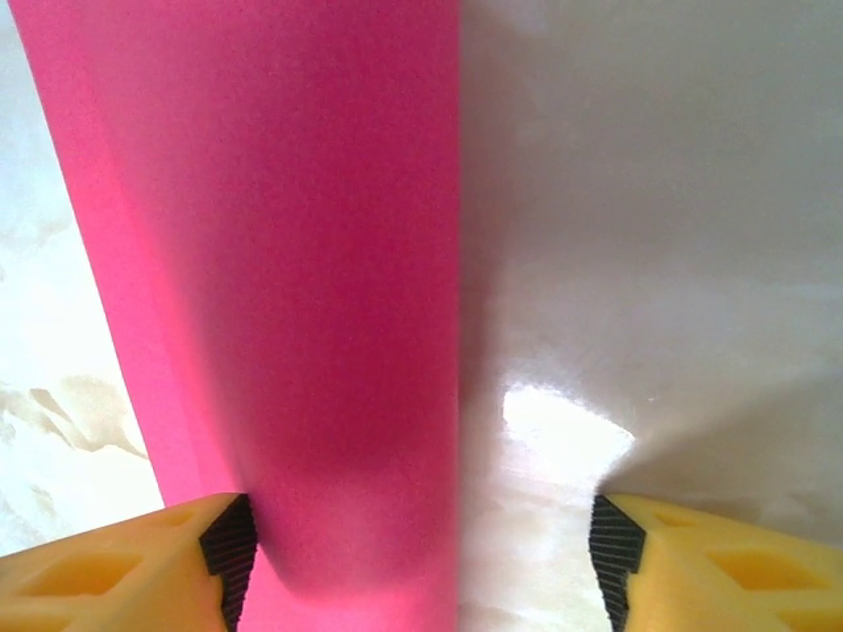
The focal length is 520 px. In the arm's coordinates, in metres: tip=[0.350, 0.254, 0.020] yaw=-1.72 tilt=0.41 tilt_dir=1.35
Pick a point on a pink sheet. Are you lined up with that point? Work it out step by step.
Pink sheet: at (258, 150)
Going straight down, the gripper lands at: (433, 502)
Gap right in the picture: about -0.025 m
Gap up in the picture: about 0.062 m
Picture right, in the arm's axes = (cos(yaw), sin(yaw)) = (cos(-1.72), sin(-1.72)) = (-0.149, -0.989)
Picture up, in the arm's axes = (-sin(yaw), cos(yaw)) = (0.989, -0.149)
Move = gap right * picture right + gap up * picture up = -0.025 * (-0.149, -0.989) + 0.062 * (0.989, -0.149) = (0.065, 0.015) m
Goal = tip + move = (0.350, 0.254) + (0.065, 0.015) = (0.415, 0.269) m
Distance to move = sqrt(0.065^2 + 0.015^2) = 0.067 m
Lined up (within 0.02 m)? 0.067 >= 0.02, so no
